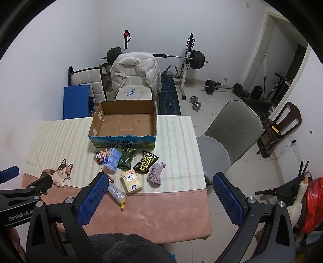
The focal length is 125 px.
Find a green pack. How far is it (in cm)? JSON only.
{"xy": [126, 159], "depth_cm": 54.5}
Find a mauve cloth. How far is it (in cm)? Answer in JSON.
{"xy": [155, 175], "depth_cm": 51.4}
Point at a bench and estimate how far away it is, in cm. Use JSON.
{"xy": [169, 95], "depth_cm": 174.4}
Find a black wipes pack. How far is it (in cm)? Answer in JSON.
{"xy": [146, 161], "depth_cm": 56.4}
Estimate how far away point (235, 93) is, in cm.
229.3
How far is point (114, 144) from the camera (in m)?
0.574
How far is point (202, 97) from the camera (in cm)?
207.0
